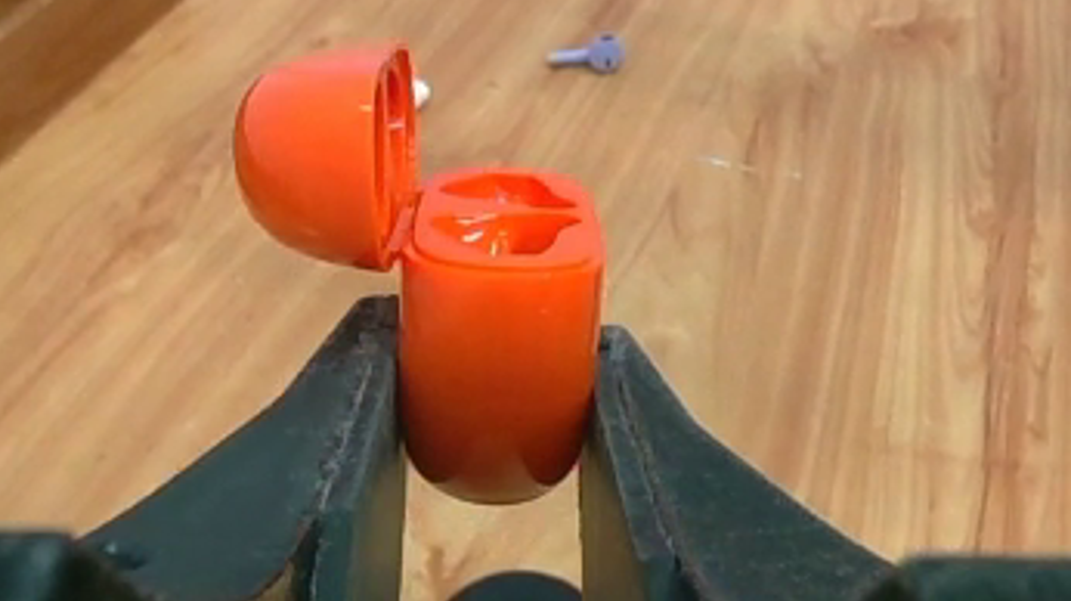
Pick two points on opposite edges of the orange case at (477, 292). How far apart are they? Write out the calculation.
Actual size ≈ 4.6 cm
Edge pixels: (324, 54), (577, 447)
Apparent size = √((577 - 324)² + (447 - 54)²) = 467 px
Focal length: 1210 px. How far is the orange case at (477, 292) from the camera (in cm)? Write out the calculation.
Depth = focal length × actual size / apparent size = 1210 × 4.6 / 467 = 11.9 cm
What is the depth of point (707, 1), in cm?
58.7
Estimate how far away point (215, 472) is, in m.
0.093
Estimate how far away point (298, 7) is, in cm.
58.3
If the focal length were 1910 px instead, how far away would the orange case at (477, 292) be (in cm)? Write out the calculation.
Depth = focal length × actual size / apparent size = 1910 × 4.6 / 467 = 18.8 cm
